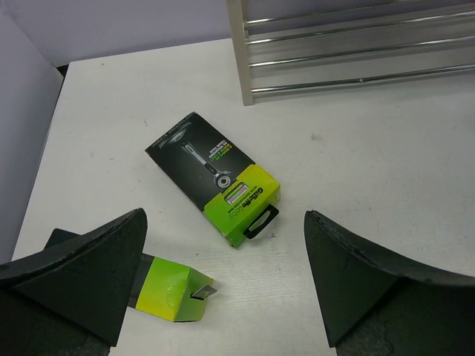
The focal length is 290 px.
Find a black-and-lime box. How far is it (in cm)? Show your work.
Position in the image: (236, 194)
Edge pixels: (191, 200), (243, 153)
Size in the image = sqrt((243 - 191)**2 + (200 - 153)**2) = 70 px
Actual size ~ 9.5 cm
Depth = focal length * actual size / size in the image = 290 * 9.5 / 70 = 39.4 cm
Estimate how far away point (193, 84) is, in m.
0.540
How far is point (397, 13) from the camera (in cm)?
54.0
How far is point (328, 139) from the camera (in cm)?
45.1
